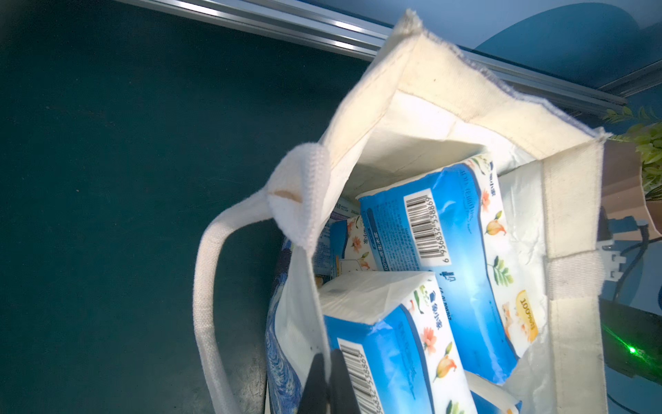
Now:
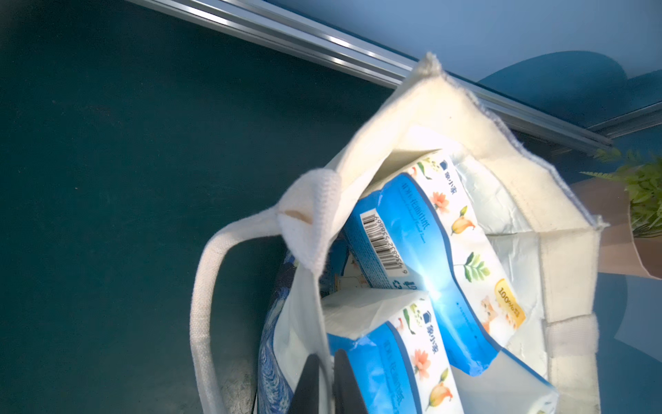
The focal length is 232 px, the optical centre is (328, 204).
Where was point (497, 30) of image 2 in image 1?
out of view
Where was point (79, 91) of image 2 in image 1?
[69, 95]
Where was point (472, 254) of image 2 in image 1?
moved
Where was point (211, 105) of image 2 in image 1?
[200, 98]
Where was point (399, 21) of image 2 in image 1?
out of view
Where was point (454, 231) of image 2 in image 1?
moved
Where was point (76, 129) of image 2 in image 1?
[71, 133]
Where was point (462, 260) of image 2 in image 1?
moved
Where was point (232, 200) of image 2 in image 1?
[228, 192]
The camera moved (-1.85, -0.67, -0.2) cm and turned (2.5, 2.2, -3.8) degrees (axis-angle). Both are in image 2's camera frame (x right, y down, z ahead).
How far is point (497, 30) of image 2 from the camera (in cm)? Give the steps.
Match in image 1: out of view, so can't triangulate
Depth by eye ≈ 34.8 cm
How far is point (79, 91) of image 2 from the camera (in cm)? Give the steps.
Match in image 1: (69, 95)
Lens distortion: small, but non-square pixels can throw off triangulation
Depth by eye ≈ 27.8 cm
